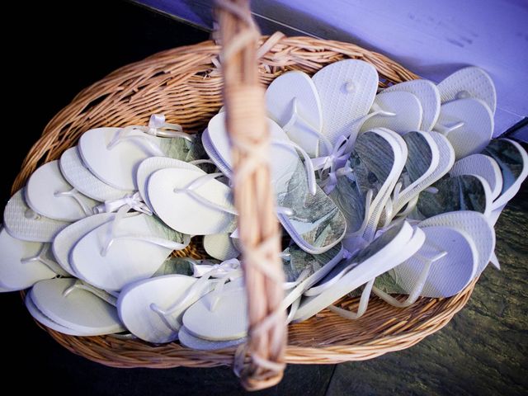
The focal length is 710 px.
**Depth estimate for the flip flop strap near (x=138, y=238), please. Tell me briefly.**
Roughly 920 mm.

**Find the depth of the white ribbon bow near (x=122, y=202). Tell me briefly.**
930 mm or so.

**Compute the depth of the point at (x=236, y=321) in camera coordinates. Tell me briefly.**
I'd say 882 mm.

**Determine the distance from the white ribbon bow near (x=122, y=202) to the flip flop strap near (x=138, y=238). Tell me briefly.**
Around 52 mm.

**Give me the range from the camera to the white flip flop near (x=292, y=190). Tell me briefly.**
It's roughly 951 mm from the lens.

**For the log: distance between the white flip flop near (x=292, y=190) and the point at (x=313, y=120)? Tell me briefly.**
It's about 100 mm.

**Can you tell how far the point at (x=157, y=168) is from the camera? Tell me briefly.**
About 937 mm.

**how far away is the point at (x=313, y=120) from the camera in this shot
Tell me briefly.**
Somewhere near 957 mm.

